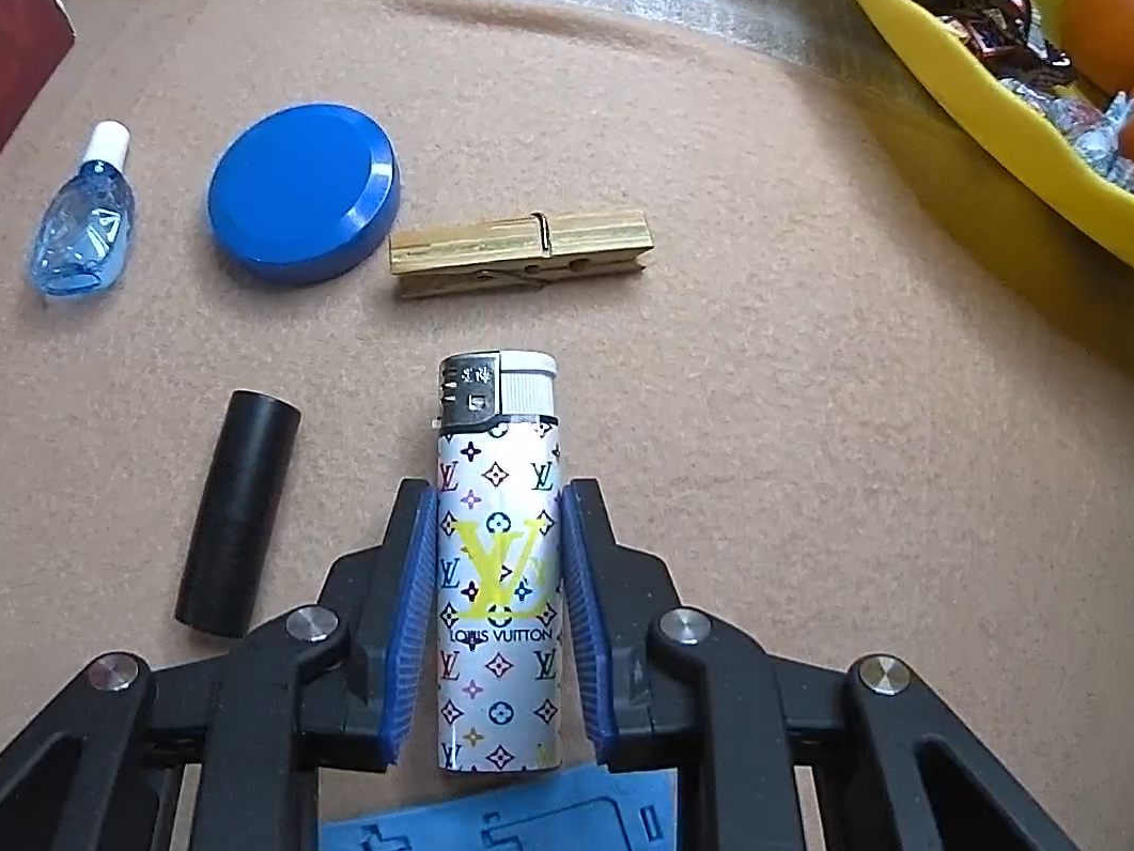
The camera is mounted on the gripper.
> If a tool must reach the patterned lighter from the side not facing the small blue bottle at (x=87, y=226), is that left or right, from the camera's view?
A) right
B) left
A
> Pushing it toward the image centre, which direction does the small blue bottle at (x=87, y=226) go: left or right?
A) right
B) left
A
